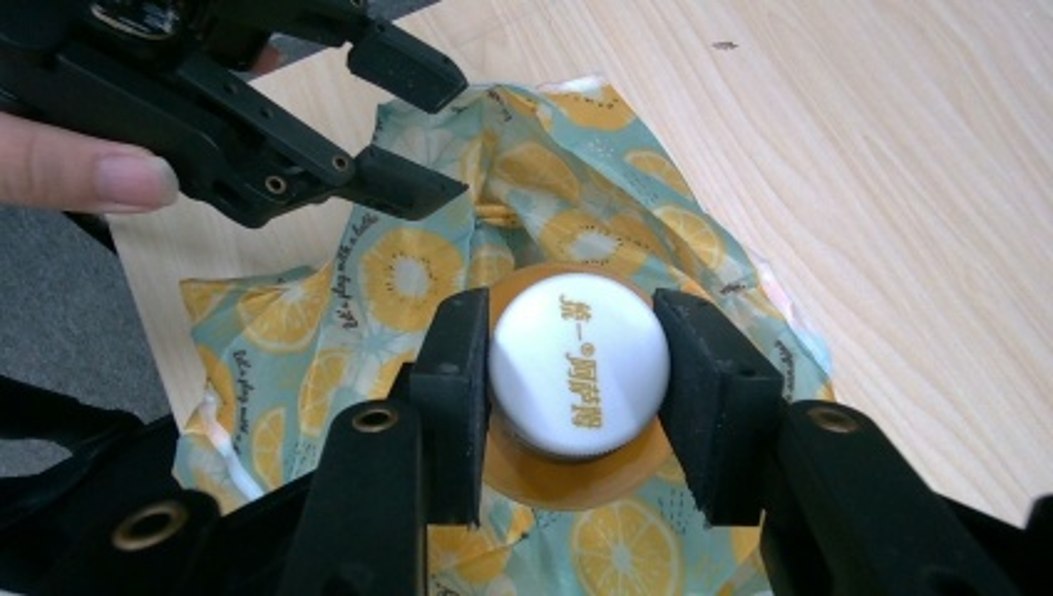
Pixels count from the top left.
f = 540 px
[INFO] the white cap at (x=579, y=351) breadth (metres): 0.030
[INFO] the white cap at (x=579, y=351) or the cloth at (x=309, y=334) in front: white cap
